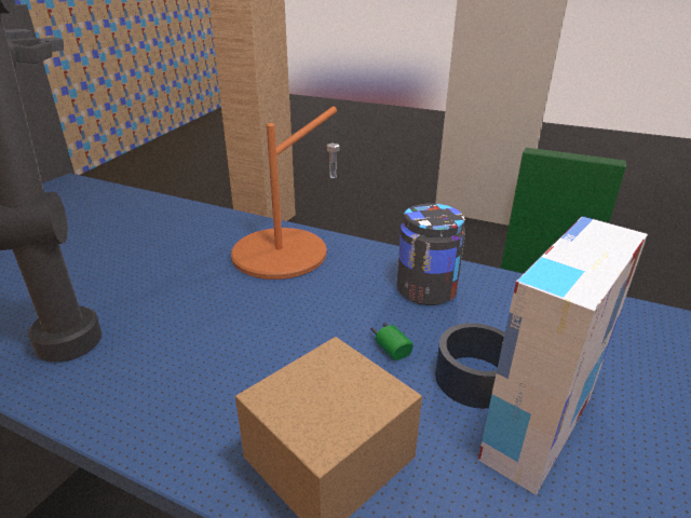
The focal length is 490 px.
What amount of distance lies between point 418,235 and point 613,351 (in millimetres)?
287

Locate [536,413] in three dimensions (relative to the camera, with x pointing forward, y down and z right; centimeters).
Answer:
(41.9, 13.1, 16.1)

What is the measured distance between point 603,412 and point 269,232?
22.79 inches

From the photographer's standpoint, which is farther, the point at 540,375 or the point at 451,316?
the point at 451,316

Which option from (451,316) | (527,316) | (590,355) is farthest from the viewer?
(451,316)

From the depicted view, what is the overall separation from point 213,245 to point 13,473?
869mm

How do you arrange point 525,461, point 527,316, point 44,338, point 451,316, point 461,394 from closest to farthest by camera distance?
point 527,316
point 525,461
point 461,394
point 44,338
point 451,316

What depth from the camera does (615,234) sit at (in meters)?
0.451

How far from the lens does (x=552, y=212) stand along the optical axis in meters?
1.994

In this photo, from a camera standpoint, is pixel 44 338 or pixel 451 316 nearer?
pixel 44 338

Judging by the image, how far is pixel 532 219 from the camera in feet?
6.700

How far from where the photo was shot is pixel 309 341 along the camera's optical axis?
2.108ft

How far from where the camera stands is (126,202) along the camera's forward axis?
1.026m

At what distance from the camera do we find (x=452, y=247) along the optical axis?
666 millimetres

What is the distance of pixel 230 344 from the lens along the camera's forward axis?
636 mm

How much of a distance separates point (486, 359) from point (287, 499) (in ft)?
0.973

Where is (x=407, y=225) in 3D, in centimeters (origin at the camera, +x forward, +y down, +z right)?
(67.5, -4.6, 8.5)

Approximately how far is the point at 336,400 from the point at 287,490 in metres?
0.087

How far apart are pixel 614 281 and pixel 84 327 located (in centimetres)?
58.0

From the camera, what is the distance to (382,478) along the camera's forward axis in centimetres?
45.4

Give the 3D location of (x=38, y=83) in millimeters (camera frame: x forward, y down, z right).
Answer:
(1058, -375, -656)

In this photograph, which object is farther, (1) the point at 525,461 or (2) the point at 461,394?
(2) the point at 461,394

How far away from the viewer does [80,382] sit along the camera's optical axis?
576mm
